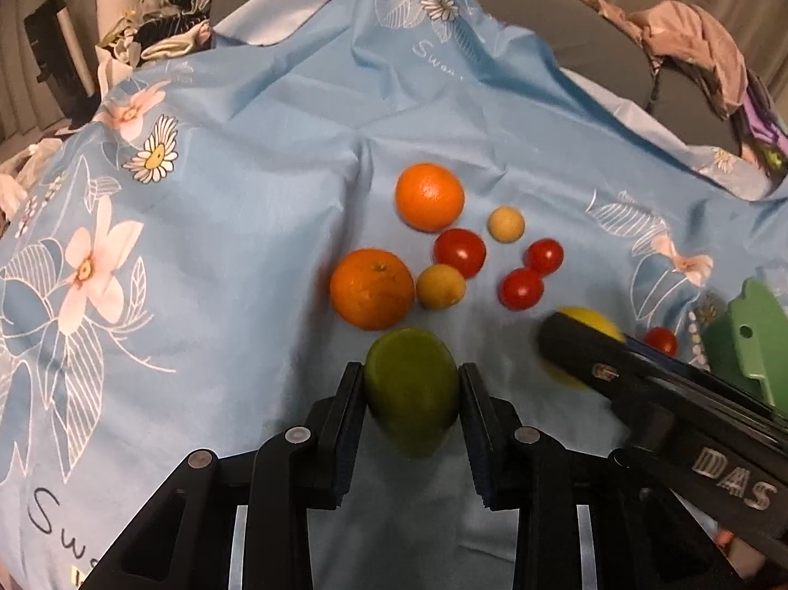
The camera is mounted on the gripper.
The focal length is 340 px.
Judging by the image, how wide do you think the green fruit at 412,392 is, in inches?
Something like 1.2 inches.
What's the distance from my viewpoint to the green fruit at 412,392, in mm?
It's roughly 99 millimeters from the lens.
